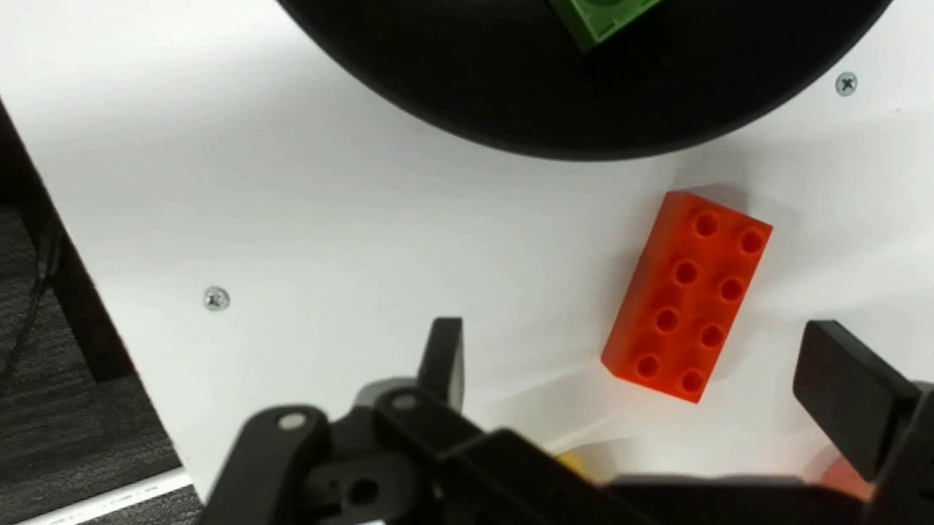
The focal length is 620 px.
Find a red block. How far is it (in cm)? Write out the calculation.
Location: (705, 245)
Opposite edges: (646, 386), (721, 206)
Apparent span = √((721 − 646)² + (386 − 206)²) = 195 px
Physical span ≈ 6.1 cm
Depth = focal length × physical span ÷ apparent span = 620 × 6.1 ÷ 195 = 19.4 cm
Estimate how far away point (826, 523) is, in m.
0.087
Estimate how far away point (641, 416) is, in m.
0.226
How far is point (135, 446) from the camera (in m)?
1.002
